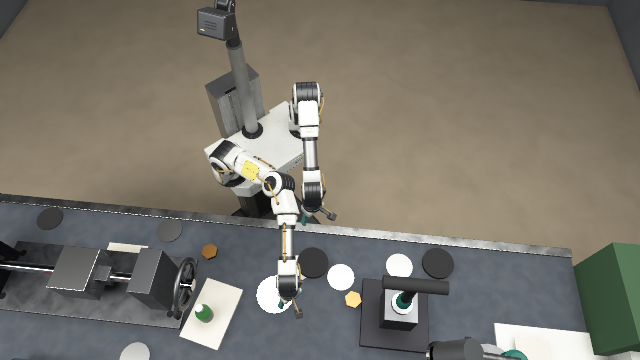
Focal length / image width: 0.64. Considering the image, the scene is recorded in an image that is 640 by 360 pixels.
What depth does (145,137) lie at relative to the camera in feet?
9.94

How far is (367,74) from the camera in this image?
3370 mm

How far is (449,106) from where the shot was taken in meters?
3.20

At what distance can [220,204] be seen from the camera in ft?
9.04

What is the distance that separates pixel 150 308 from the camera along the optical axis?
1612 millimetres

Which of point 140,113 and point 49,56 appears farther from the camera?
point 49,56

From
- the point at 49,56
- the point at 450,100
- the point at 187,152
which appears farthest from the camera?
the point at 49,56

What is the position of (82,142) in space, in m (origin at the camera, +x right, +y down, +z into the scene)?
(-1.719, -0.271, 3.003)

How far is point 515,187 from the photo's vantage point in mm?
2841

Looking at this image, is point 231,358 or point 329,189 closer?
point 231,358

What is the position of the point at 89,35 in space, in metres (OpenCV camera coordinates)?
(-1.987, -1.246, 3.578)

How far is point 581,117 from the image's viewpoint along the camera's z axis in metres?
3.16

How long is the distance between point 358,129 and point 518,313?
177.1 cm

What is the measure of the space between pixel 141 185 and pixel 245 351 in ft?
5.52

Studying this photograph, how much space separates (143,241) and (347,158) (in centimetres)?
156.3

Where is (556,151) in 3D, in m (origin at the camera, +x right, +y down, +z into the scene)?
(1.708, -0.206, 2.997)

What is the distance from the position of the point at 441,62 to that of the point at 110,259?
2.88m

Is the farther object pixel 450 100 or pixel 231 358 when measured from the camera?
pixel 450 100

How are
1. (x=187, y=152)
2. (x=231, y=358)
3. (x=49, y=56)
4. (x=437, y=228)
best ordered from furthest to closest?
(x=49, y=56) > (x=187, y=152) > (x=437, y=228) > (x=231, y=358)

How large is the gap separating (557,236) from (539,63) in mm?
1577

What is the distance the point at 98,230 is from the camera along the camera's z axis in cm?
181.2

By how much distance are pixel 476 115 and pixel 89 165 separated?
2844mm

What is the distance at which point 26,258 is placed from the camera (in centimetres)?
172.4
